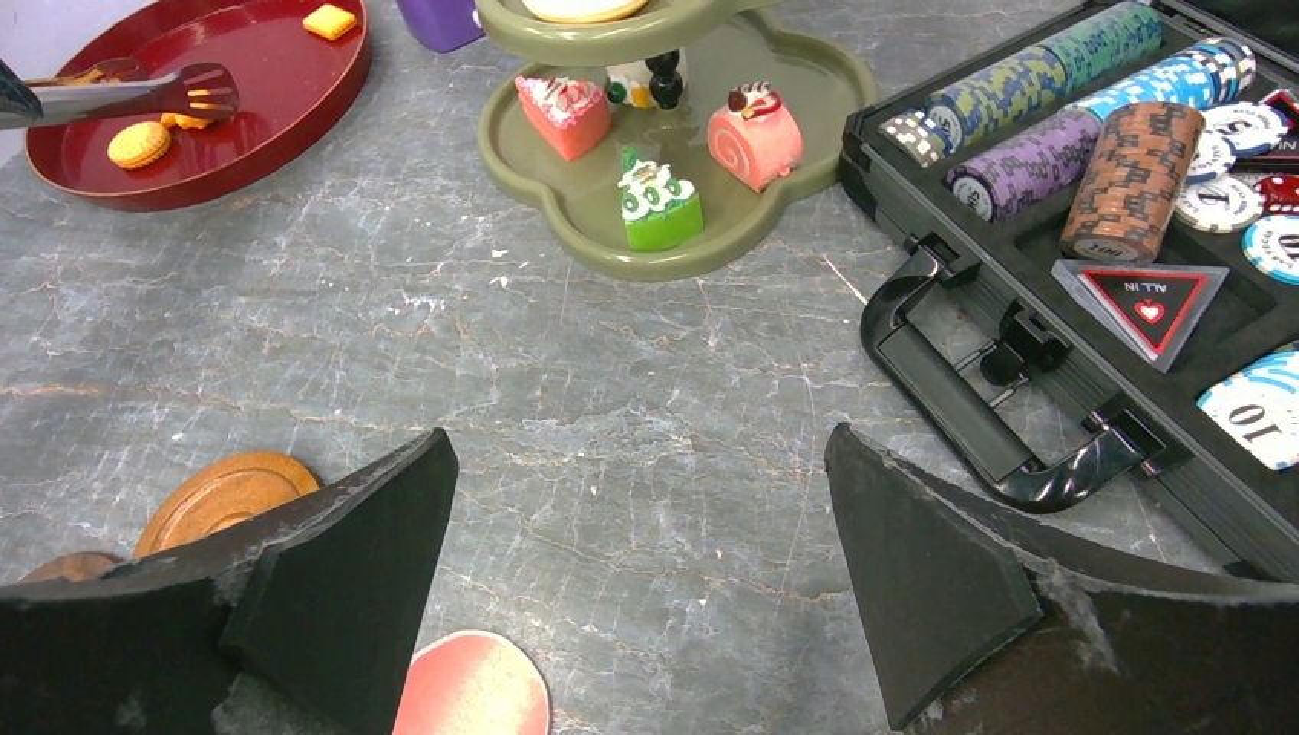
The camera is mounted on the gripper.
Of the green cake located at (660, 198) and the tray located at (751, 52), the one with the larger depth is the tray.
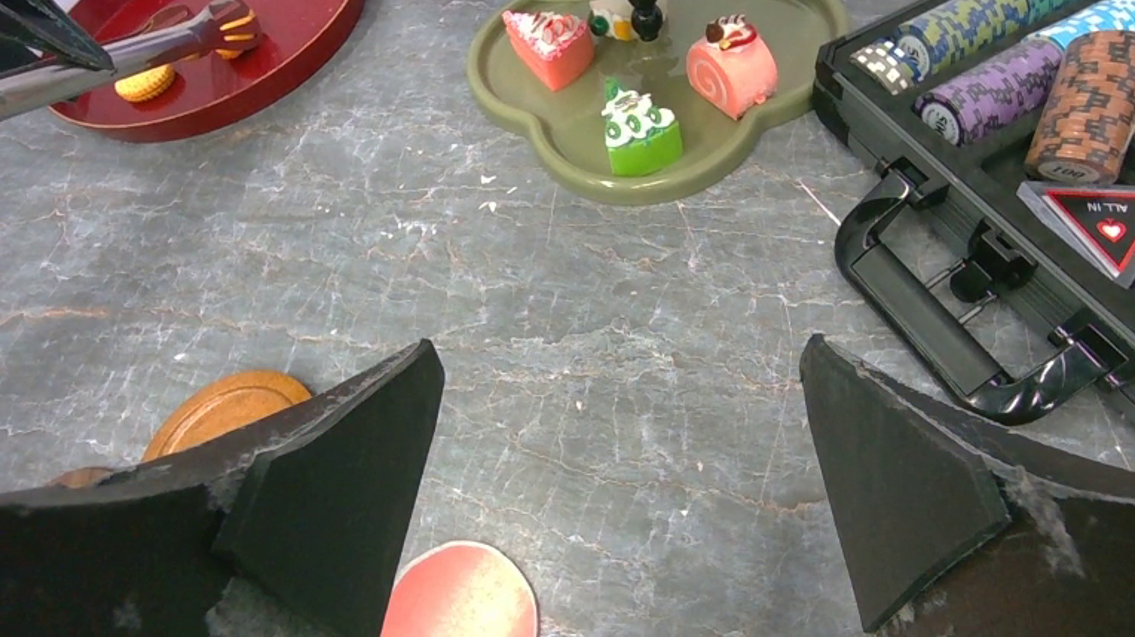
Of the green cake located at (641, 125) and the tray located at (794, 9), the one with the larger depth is the tray.
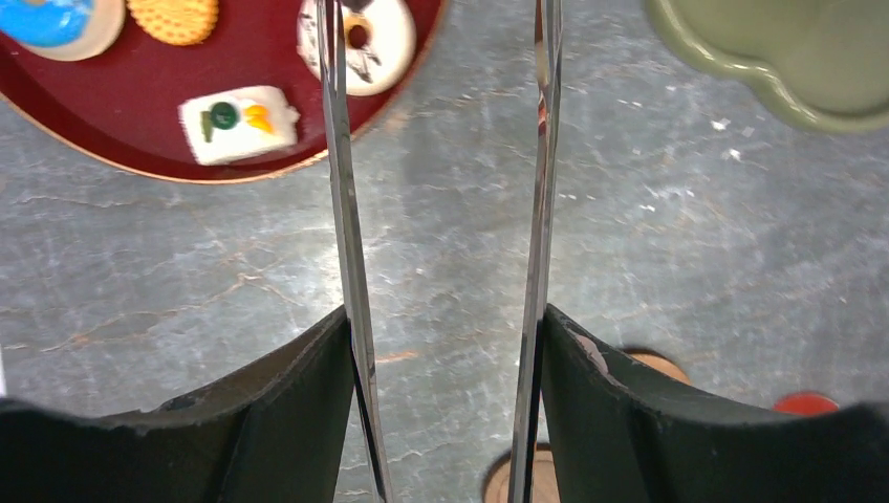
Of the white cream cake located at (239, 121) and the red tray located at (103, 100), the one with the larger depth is the red tray.
